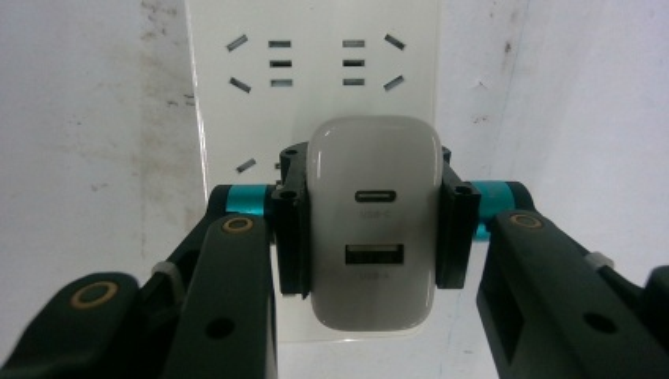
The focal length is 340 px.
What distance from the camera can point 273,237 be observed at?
8.6cm

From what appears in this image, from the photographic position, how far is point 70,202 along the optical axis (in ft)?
0.505

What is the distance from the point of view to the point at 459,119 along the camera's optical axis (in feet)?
0.505

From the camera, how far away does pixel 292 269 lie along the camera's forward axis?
0.285 feet

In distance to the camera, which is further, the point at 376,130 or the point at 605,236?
the point at 605,236

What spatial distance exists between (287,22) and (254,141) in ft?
0.136

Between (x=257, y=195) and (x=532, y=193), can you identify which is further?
(x=532, y=193)

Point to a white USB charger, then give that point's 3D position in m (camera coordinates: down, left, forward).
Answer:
[374,226], at (0.009, -0.011, 0.089)

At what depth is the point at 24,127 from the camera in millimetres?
145

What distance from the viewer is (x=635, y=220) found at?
0.170 m

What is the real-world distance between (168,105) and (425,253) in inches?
4.80

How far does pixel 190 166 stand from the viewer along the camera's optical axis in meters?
0.153

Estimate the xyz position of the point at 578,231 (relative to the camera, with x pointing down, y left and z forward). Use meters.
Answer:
(0.020, -0.123, 0.170)

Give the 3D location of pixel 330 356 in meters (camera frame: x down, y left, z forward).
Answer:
(0.087, 0.001, 0.180)

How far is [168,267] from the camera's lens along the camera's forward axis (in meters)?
0.070

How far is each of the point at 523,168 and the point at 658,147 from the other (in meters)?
0.066

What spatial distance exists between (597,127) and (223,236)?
174 mm

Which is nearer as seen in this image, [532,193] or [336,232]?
[336,232]
